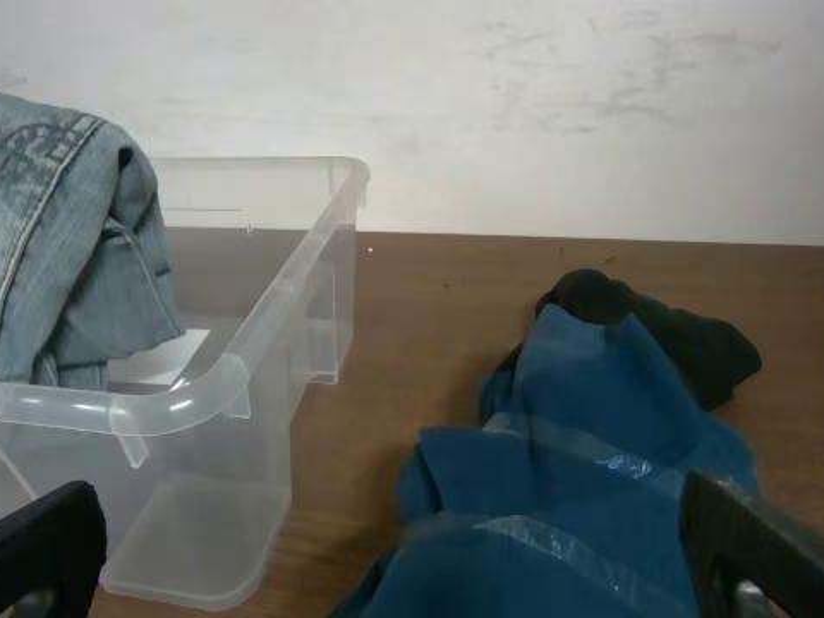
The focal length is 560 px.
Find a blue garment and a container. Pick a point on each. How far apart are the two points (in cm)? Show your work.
Blue garment: at (591, 443), depth ≈ 24.3 cm
Container: at (175, 431), depth ≈ 17.7 cm
Gap across the image ≈ 16.1 cm
Depth gap = 24.3 - 17.7 = 6.6 cm
Distance = √(gap across the image² + depth gap²) = √(16.1² + 6.6²) = 17.4 cm
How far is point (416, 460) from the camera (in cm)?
24.9
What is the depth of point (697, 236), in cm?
56.5
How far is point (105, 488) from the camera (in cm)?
20.8
